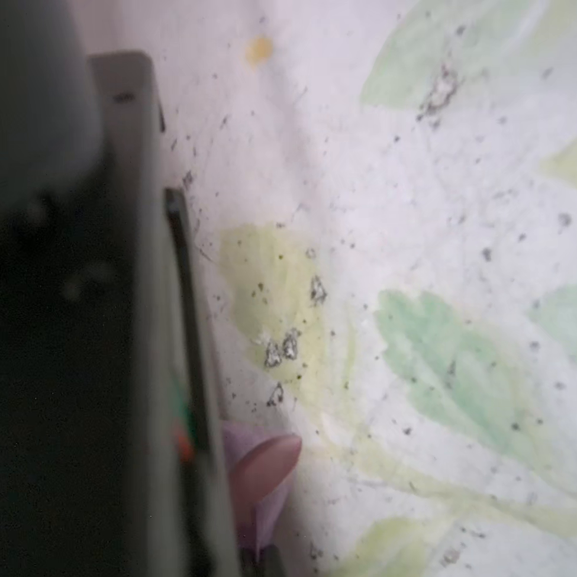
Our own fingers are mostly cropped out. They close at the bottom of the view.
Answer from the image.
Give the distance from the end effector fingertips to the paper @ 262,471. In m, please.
0.023 metres.
